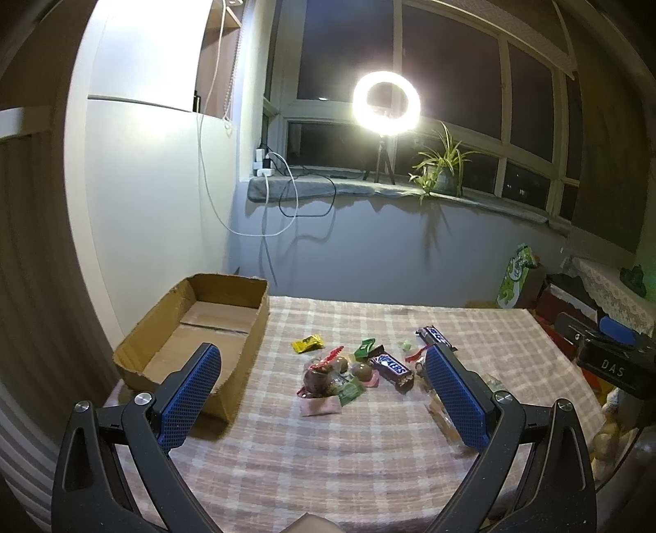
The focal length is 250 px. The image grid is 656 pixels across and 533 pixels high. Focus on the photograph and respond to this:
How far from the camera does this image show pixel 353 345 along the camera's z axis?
391 mm

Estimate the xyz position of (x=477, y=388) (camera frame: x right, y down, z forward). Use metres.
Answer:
(0.055, 0.042, 0.071)

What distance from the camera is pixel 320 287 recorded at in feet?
3.15

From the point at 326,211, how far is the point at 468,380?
804 mm

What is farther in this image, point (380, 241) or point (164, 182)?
point (380, 241)

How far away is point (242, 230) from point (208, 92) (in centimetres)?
51.9

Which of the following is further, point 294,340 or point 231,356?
point 294,340

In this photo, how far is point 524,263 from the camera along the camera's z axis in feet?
2.59

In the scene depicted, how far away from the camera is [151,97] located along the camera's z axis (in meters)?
0.28

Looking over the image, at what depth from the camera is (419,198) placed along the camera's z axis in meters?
0.81

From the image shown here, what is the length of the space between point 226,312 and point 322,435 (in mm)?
290

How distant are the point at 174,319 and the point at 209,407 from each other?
21.6 cm

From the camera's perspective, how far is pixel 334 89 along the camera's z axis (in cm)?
127.9

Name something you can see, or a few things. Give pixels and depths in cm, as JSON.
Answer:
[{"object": "checked tablecloth", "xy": [328, 451], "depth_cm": 22.2}, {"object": "chocolate bar", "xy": [391, 367], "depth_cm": 32.7}, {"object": "cardboard box", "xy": [197, 335], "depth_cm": 37.1}]

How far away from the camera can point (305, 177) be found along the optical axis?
851 mm

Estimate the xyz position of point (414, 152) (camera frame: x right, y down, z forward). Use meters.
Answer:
(0.588, -0.766, 1.424)

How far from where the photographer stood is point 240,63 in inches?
23.65
